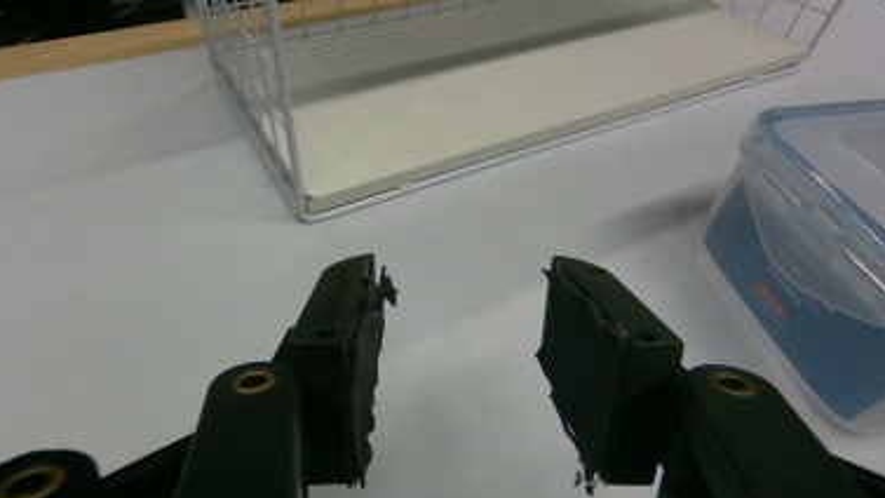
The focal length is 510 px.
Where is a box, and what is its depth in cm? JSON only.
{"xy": [808, 238], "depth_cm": 18.5}
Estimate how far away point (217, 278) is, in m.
0.22
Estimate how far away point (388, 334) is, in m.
0.21
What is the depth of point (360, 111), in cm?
28.9
